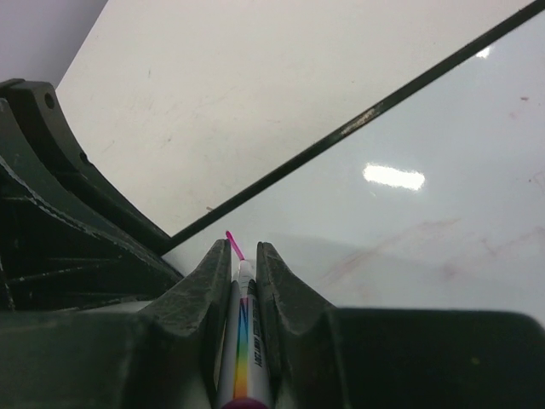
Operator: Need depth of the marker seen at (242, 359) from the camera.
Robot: 7.8cm
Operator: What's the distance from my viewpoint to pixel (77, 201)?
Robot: 16.2cm
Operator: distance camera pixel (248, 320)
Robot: 9.7cm
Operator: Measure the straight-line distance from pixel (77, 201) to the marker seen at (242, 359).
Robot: 12.2cm
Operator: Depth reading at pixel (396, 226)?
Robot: 18.2cm
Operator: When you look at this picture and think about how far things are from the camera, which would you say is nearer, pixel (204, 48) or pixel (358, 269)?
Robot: Pixel (358, 269)
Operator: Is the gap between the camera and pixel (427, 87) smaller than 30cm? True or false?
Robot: True
